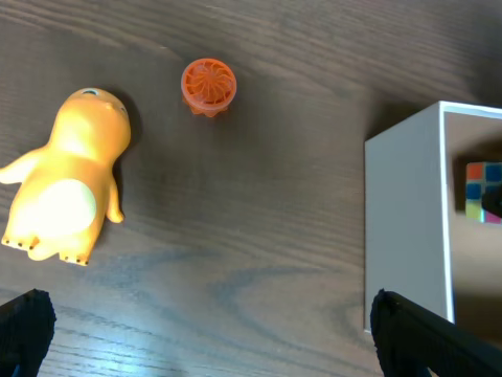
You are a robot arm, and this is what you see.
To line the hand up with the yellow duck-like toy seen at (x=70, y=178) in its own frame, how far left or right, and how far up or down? Move 10.0 cm to the left and 2.8 cm down.
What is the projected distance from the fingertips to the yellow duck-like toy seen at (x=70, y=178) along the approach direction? About 15.2 cm.
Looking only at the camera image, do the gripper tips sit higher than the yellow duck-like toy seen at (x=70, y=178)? No.
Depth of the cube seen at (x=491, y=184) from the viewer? It's 30.9 cm away.
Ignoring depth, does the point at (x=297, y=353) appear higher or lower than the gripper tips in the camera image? In the camera image, the point at (x=297, y=353) appears lower than the gripper tips.
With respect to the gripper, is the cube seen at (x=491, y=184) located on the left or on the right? Going by the photo, right.
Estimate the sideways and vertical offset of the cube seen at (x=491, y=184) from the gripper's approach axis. The in-plane displacement from the gripper axis to the cube seen at (x=491, y=184) amounts to 26.0 cm to the right and 6.0 cm down.
